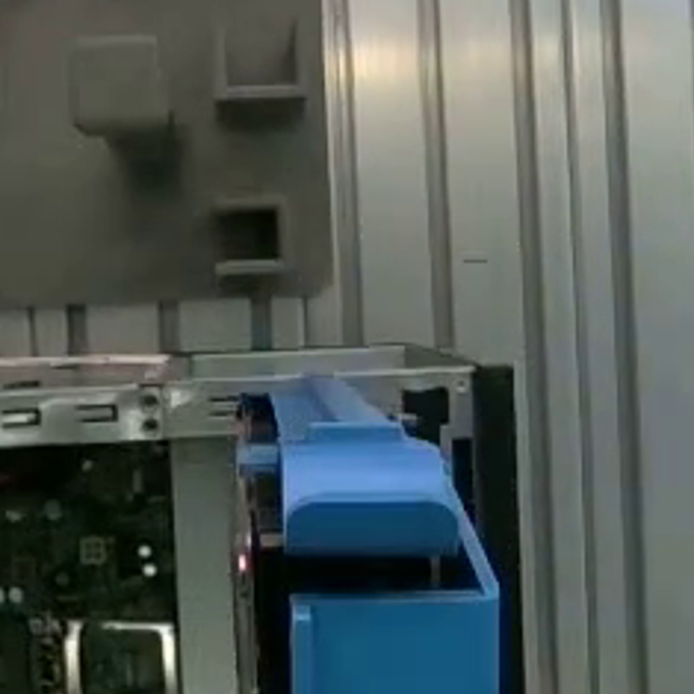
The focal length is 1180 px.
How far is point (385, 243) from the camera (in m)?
0.513
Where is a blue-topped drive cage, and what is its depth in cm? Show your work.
Position in the image: (370, 550)
Edges: (263, 634), (498, 607)
Span in pixels = sqrt((498 - 263)**2 + (634 - 607)**2) = 237 px
Actual span ~ 2.3 cm
Distance from the camera = focal length * actual span / span in pixels = 1180 * 2.3 / 237 = 11.5 cm
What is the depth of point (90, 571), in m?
0.492
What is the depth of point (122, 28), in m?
0.501
